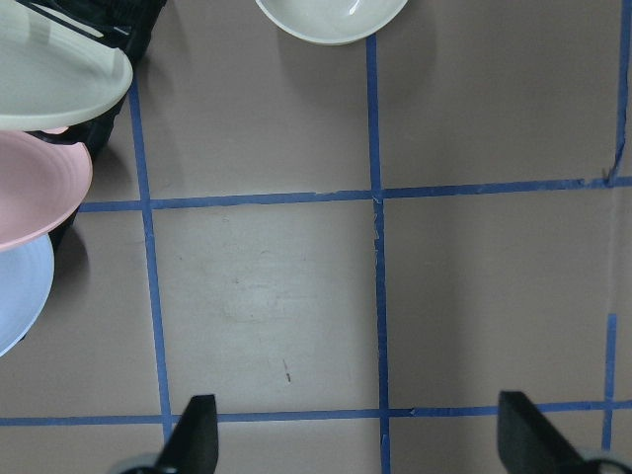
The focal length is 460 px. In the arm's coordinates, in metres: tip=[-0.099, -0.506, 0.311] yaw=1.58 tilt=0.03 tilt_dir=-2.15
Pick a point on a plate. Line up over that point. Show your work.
Plate: pixel (44, 177)
Where the gripper would land: (340, 263)
Offset right in the picture ≈ -0.279 m
Offset up in the picture ≈ 0.095 m
Picture right, in the arm's axes = (cos(yaw), sin(yaw)) = (cos(1.58), sin(1.58)) = (-0.009, 1.000)
Picture up, in the arm's axes = (-sin(yaw), cos(yaw)) = (-1.000, -0.009)
Move = offset right × picture right + offset up × picture up = -0.279 × (-0.009, 1.000) + 0.095 × (-1.000, -0.009) = (-0.092, -0.280) m
New position = tip + move = (-0.099, -0.506) + (-0.092, -0.280) = (-0.191, -0.786) m
Distance to move = √((-0.092)² + (-0.280)²) = 0.295 m
Lined up already (within 0.02 m)? 0.295 ≥ 0.02, so no
